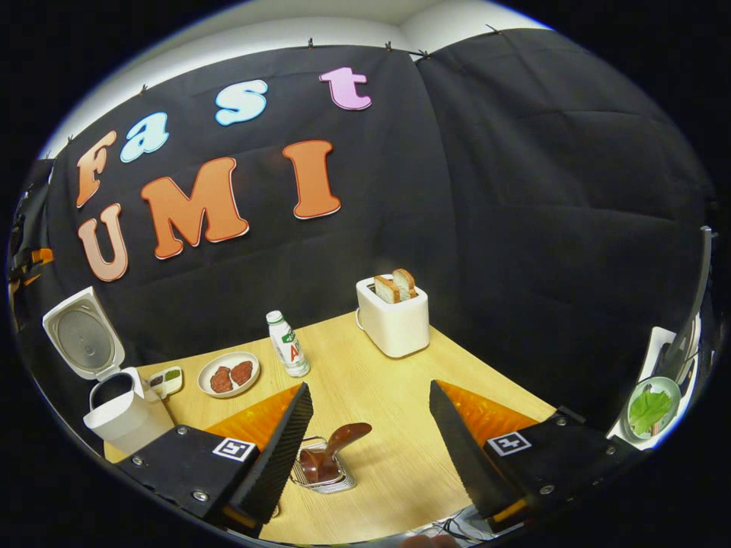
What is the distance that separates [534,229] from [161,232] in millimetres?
1258

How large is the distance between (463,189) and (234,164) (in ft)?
2.79

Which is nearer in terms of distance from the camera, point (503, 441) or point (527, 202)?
point (503, 441)

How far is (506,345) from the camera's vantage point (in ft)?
2.78

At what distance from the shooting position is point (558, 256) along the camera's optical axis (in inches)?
23.09

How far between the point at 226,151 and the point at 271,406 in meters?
0.87

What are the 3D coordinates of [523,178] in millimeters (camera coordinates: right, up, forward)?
(513, 356, 614)

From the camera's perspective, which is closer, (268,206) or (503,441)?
(503,441)

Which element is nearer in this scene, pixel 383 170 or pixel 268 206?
pixel 268 206

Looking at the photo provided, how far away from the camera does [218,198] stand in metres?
0.67

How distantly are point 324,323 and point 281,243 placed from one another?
0.34 meters

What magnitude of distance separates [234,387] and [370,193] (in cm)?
82.8

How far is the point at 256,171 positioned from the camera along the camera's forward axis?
0.69m

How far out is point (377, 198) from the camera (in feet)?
2.80

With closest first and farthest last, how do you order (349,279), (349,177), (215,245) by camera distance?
(215,245) < (349,177) < (349,279)

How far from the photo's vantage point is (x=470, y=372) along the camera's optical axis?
1.457 ft

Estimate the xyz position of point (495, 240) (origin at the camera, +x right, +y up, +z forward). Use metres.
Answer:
(0.478, 0.144, 0.803)

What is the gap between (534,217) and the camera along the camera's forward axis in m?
0.63

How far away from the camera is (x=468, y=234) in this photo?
911 mm

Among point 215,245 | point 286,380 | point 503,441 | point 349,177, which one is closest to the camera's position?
point 503,441

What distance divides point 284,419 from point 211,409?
55.9cm

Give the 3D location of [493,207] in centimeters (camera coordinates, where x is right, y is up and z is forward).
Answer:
(46.2, 27.6, 76.9)

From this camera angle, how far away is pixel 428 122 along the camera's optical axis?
820mm
